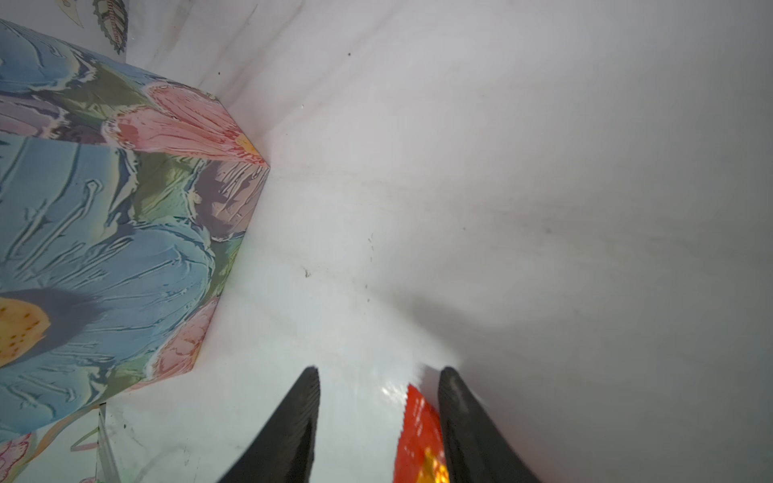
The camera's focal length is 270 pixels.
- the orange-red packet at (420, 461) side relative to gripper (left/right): right
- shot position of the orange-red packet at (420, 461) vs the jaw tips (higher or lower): lower
